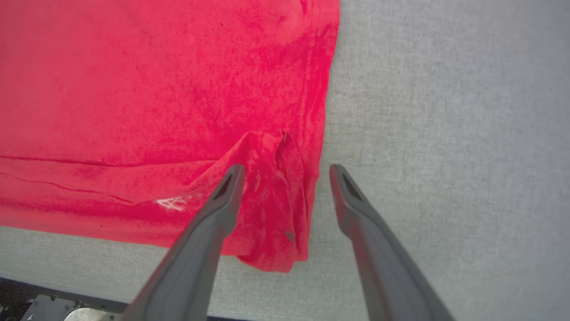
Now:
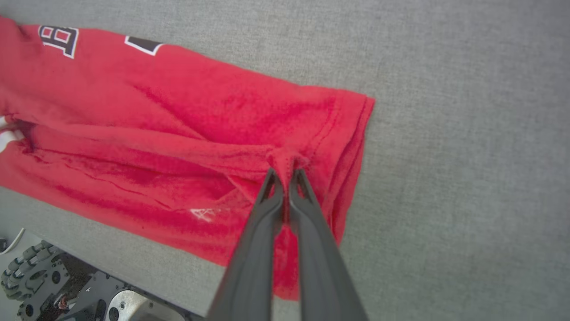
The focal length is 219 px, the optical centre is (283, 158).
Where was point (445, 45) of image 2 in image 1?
[385, 22]
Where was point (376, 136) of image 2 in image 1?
[334, 107]
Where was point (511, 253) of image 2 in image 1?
[448, 196]
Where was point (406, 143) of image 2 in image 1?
[360, 112]
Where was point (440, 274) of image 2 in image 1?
[396, 222]
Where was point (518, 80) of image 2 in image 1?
[443, 53]
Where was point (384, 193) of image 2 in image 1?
[346, 159]
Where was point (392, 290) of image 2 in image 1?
hidden
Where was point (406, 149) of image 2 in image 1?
[360, 117]
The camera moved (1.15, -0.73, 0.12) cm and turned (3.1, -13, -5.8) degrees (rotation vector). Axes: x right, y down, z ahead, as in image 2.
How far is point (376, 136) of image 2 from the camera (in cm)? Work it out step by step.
Same point in image 1: (334, 107)
Lens distortion: small
With the camera's turn undone = (334, 107) rotated by (-3.1, 13, 5.8) degrees = (394, 124)
Shift in x = 394 − 376 = 18 px
Pixels from centre = 394 − 283 = 111 px
Depth = (focal length × move right − pixels from centre × move ahead) ÷ shift = (219 × 1.15 − 111 × 0.12) ÷ 18 = (251.85 − 13.32) ÷ 18 = 238.53 ÷ 18 = 13.3 cm
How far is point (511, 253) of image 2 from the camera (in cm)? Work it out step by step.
Same point in image 1: (448, 196)
Lens distortion: too large to triangulate
Depth ≈ 11.8 cm
